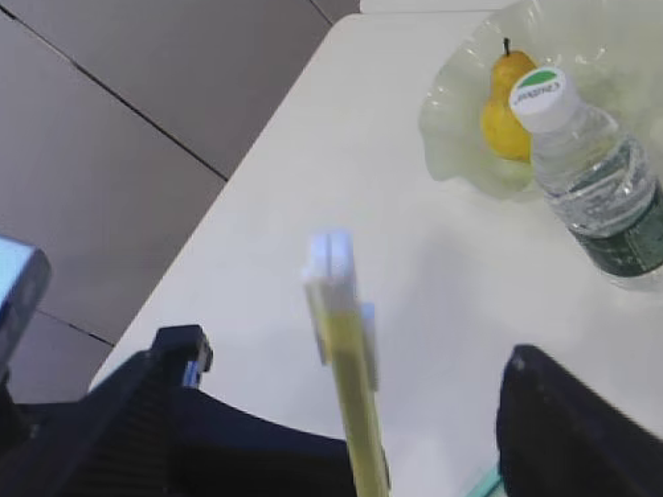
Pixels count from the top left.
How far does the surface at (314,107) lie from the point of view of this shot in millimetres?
831
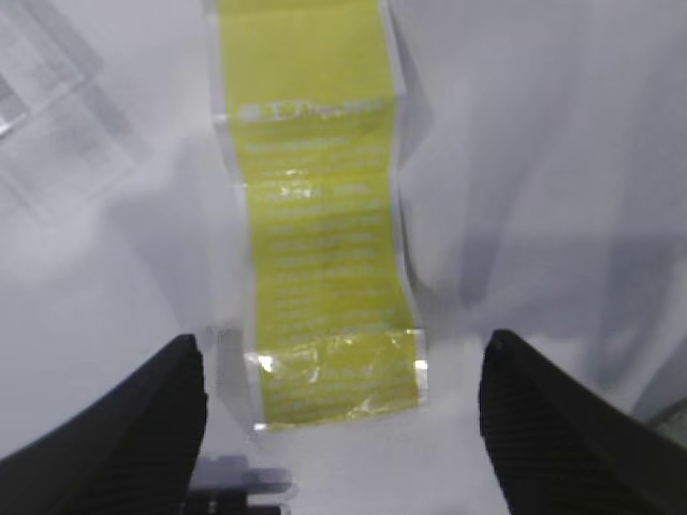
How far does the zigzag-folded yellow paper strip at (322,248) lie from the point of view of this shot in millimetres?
123
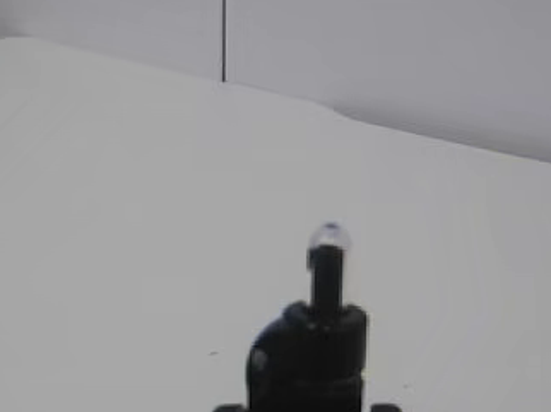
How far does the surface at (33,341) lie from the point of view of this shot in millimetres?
523
